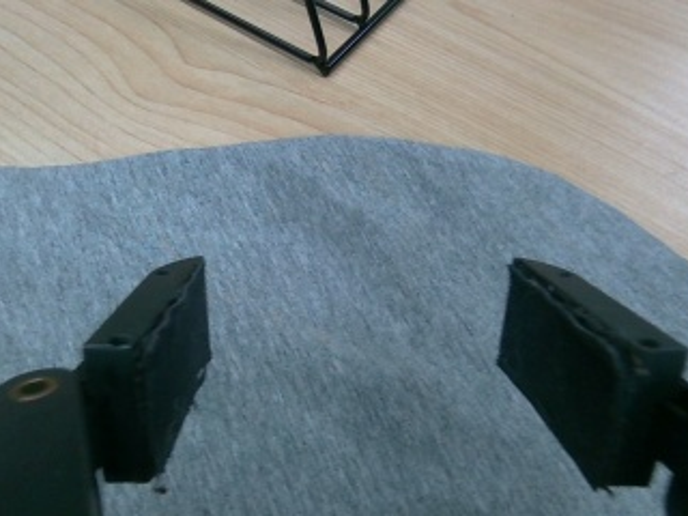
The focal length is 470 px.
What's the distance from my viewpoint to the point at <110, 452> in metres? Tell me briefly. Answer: Estimated at 0.07 m.
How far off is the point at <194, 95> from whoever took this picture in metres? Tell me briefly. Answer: The depth is 0.18 m.
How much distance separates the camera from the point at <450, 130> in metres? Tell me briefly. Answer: Estimated at 0.19 m.
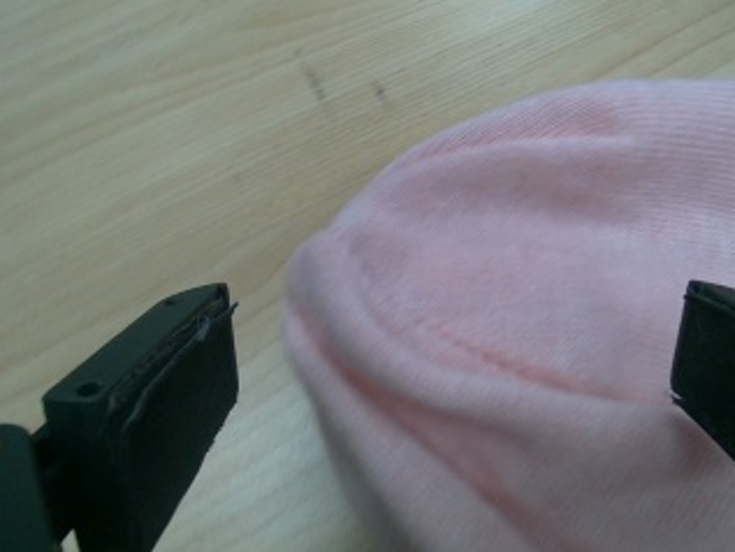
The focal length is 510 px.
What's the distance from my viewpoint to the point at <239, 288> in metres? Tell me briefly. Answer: Estimated at 0.18 m.
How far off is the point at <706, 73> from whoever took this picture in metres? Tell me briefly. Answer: The depth is 0.18 m.
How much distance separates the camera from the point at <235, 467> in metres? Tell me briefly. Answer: Estimated at 0.15 m.
